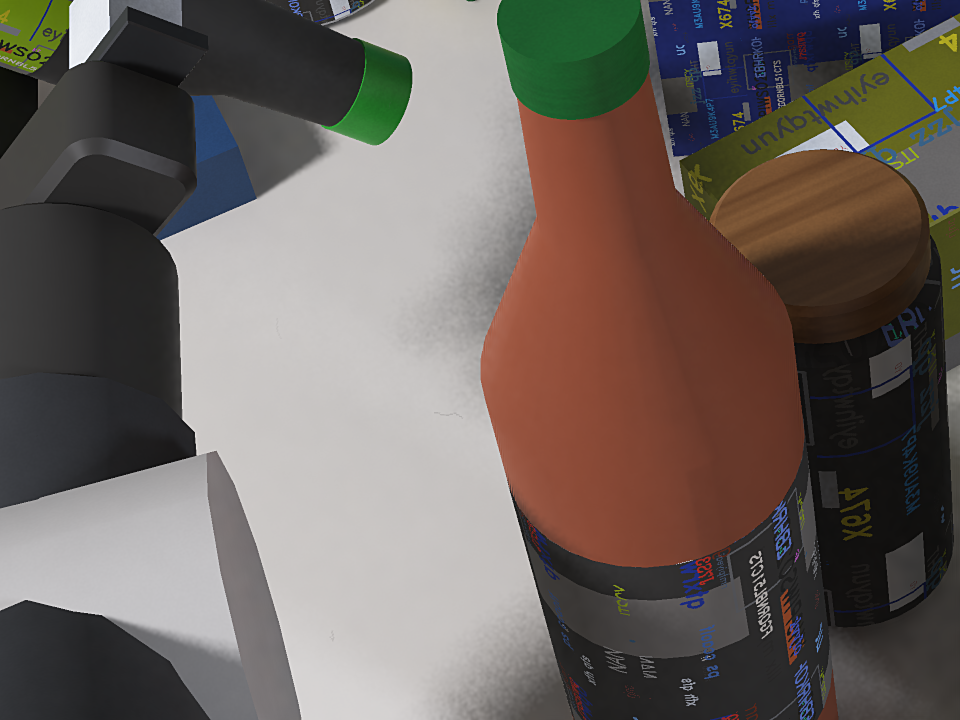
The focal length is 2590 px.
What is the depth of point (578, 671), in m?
0.69
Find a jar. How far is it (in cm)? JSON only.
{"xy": [859, 366], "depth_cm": 67.8}
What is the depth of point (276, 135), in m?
0.95
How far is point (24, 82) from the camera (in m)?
0.78
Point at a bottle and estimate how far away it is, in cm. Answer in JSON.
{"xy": [648, 407], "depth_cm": 59.0}
